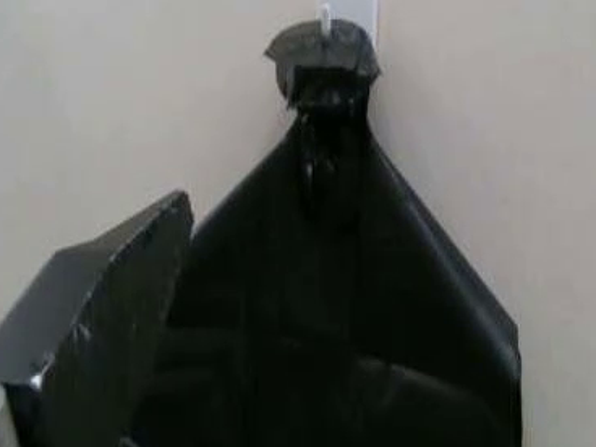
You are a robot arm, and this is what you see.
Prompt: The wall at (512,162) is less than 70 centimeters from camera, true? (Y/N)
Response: Y

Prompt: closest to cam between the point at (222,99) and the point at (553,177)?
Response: The point at (553,177)

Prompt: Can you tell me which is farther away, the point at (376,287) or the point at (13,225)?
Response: The point at (13,225)

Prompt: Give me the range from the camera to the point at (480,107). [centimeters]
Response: 35.0 centimeters

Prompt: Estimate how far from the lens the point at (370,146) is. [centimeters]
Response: 36.2 centimeters

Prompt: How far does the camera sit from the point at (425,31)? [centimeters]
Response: 37.1 centimeters

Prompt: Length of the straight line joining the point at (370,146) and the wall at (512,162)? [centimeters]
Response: 9.7 centimeters

